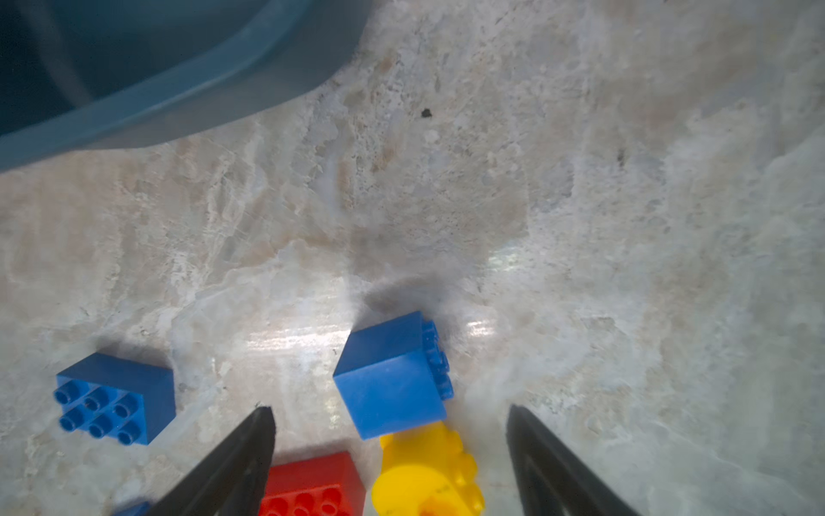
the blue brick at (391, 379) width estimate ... 4.6cm
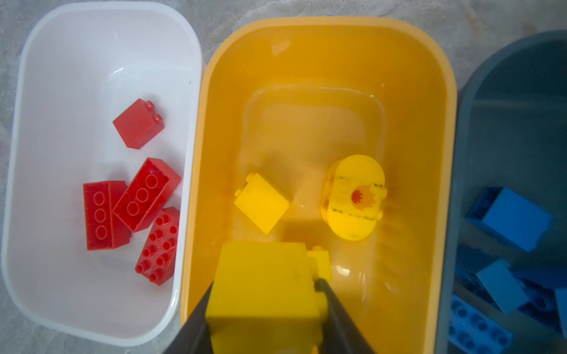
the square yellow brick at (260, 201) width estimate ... 3.8cm
